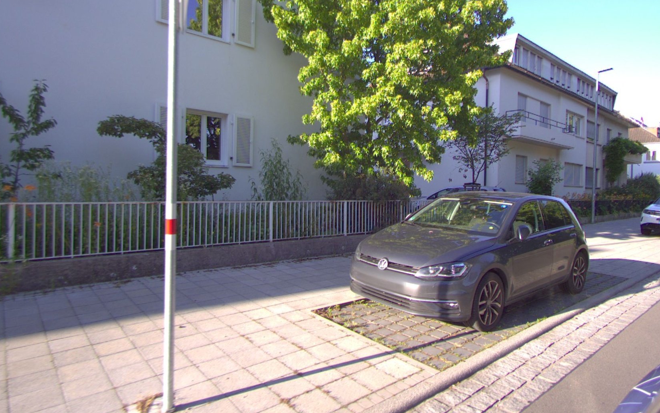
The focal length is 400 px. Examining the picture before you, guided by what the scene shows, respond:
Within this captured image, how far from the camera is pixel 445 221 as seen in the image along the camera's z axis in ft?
17.5

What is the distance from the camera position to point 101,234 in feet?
20.9

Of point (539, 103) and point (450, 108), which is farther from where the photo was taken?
point (539, 103)

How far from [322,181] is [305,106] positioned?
82.6 inches

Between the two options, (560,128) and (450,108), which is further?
(560,128)

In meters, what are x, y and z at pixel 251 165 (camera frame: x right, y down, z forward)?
(-1.99, -1.01, 10.01)

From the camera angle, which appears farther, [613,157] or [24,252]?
[613,157]

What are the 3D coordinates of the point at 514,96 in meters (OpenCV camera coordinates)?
(9.08, -5.21, 19.39)

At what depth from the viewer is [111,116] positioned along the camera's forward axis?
708 centimetres

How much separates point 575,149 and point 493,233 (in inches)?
955

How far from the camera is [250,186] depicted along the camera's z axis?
10.1 metres

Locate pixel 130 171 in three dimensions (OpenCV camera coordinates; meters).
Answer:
(-3.81, -0.63, 7.50)

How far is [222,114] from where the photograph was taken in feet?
31.8

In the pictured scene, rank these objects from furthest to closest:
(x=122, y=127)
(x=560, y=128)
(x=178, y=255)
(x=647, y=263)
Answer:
(x=560, y=128) > (x=647, y=263) > (x=122, y=127) > (x=178, y=255)

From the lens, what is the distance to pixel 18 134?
241 inches

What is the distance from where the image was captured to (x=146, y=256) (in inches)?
235

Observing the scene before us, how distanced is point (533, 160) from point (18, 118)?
70.8 feet

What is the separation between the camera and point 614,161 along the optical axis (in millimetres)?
28308

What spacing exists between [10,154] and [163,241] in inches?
102

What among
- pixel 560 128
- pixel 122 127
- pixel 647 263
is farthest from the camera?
pixel 560 128

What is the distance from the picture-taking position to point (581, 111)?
992 inches

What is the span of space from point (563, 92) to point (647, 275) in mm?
19044

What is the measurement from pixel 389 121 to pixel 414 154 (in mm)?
1173
